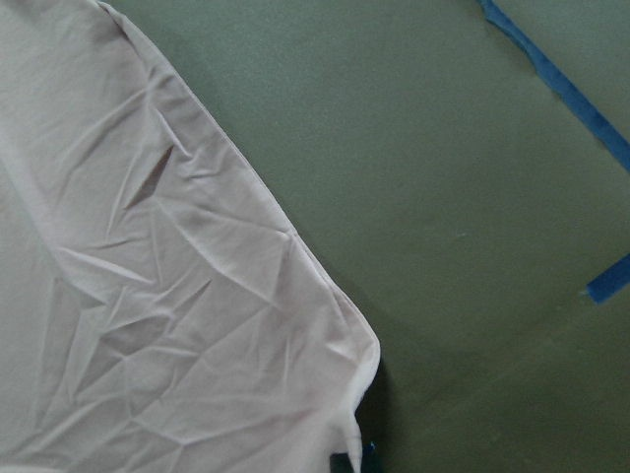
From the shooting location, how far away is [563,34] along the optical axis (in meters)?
0.235

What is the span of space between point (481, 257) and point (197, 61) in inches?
7.28

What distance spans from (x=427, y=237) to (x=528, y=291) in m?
0.051

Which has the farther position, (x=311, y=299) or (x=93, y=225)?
(x=93, y=225)

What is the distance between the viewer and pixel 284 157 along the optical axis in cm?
23.7

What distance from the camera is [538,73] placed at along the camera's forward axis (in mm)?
232

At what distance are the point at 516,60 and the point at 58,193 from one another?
252 millimetres

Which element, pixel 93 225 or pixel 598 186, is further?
pixel 93 225

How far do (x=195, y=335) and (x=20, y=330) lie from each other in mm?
93

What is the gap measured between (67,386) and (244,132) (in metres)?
0.155

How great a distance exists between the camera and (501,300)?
0.687ft

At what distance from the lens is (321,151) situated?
235mm

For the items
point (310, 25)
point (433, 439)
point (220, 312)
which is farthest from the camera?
point (310, 25)

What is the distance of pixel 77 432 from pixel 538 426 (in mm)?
212

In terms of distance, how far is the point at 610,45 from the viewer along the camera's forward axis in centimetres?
23.1

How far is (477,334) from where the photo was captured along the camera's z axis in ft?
0.680

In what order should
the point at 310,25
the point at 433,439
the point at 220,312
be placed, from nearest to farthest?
the point at 433,439 → the point at 220,312 → the point at 310,25

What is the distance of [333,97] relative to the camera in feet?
0.791

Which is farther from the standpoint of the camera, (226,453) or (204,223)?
(204,223)

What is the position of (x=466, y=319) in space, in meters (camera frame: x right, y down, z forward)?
(0.069, 0.039, 0.209)

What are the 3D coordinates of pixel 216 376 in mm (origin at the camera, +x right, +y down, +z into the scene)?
(-47, 67, 215)

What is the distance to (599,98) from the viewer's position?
8.87 inches

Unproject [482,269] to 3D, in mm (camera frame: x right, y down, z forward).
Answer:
(78, 16, 213)
